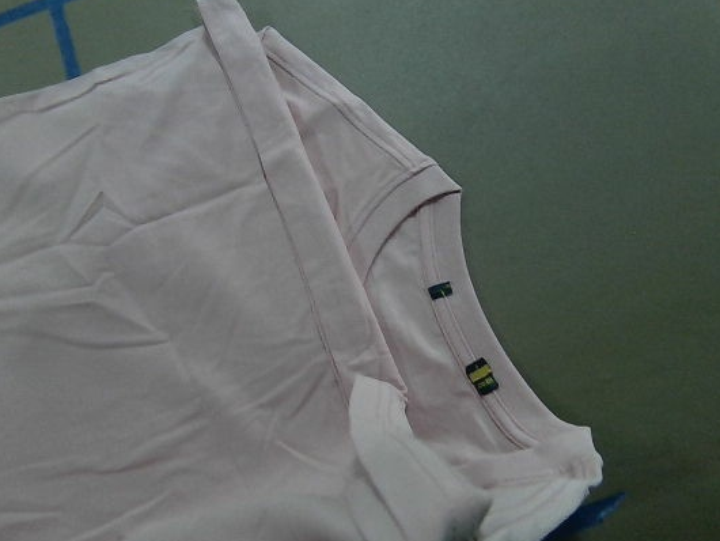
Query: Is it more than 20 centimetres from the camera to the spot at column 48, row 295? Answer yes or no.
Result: Yes
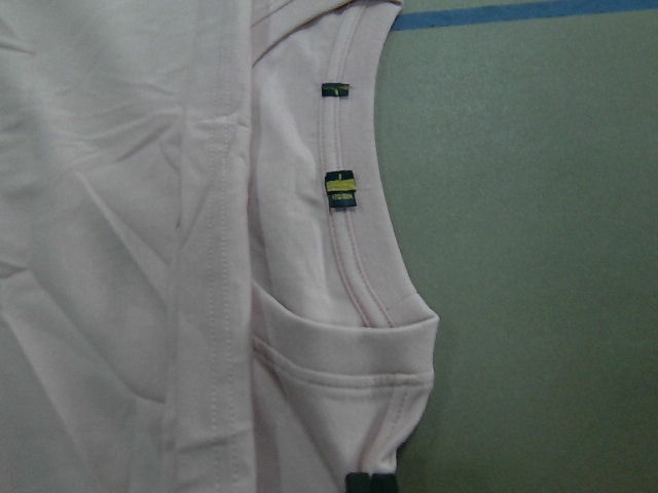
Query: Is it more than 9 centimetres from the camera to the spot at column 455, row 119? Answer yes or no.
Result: Yes
